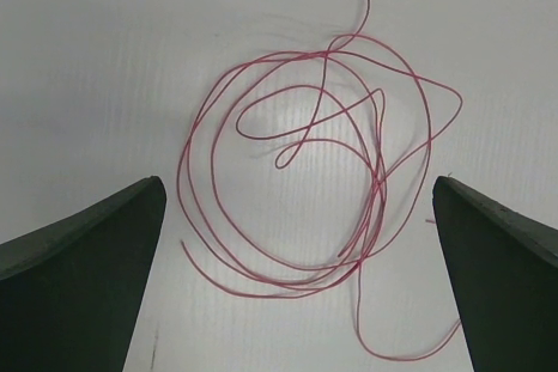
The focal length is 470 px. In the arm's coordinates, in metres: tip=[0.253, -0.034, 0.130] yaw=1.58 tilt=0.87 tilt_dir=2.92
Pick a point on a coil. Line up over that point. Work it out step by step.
Coil: at (375, 163)
Where the gripper would land: (228, 159)
Gap right in the image ≈ 0.092 m
Gap up in the image ≈ -0.004 m
Image right, in the arm's axes = (cos(yaw), sin(yaw)) = (cos(1.58), sin(1.58)) = (-0.009, 1.000)
Image up, in the arm's axes = (-sin(yaw), cos(yaw)) = (-1.000, -0.009)
Move = gap right * image right + gap up * image up = 0.092 * (-0.009, 1.000) + (-0.004) * (-1.000, -0.009) = (0.003, 0.092) m
New position = tip + move = (0.253, -0.034) + (0.003, 0.092) = (0.256, 0.058) m
Distance to move = sqrt(0.003^2 + 0.092^2) = 0.092 m
Lined up already (within 0.02 m)? 0.092 >= 0.02, so no
